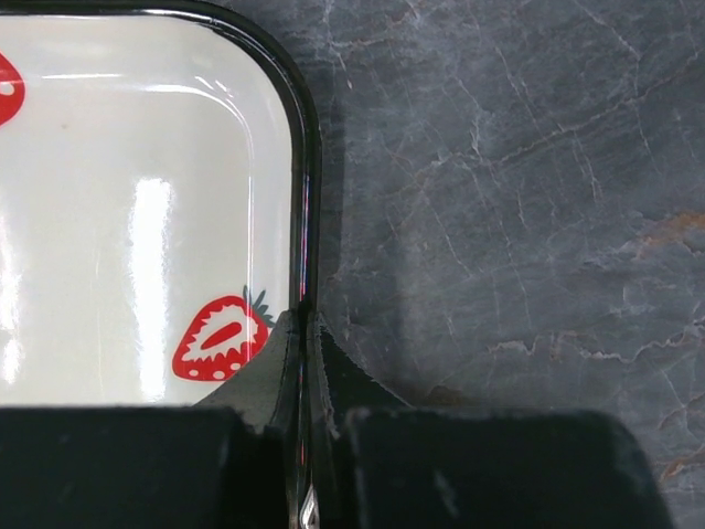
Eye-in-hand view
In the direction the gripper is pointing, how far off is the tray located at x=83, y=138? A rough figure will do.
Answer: Estimated 2 inches.
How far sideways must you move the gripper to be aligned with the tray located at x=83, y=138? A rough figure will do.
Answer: Something like 3 inches to the left.
